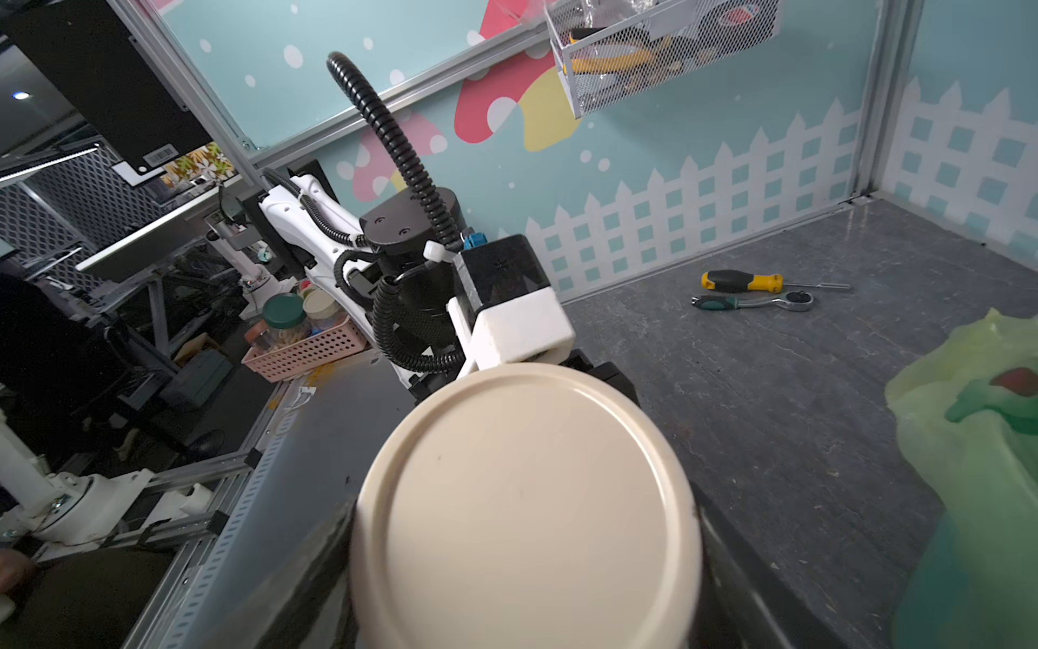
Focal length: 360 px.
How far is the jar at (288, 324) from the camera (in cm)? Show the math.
Physical size: about 10.7 cm
Endpoints: (278, 295), (294, 342)
Apparent size = sqrt((294 - 278)^2 + (342 - 295)^2) = 50 px
Depth = focal length * physical size / apparent size = 360 * 10.7 / 50 = 77.0 cm
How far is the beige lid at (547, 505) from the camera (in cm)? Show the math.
Physical size: about 7.9 cm
Endpoints: (357, 505), (693, 505)
Apparent size = 693 - 357 = 336 px
Depth = focal length * physical size / apparent size = 360 * 7.9 / 336 = 8.5 cm
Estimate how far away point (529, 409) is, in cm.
11.0
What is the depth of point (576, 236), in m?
0.732
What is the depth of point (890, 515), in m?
0.335
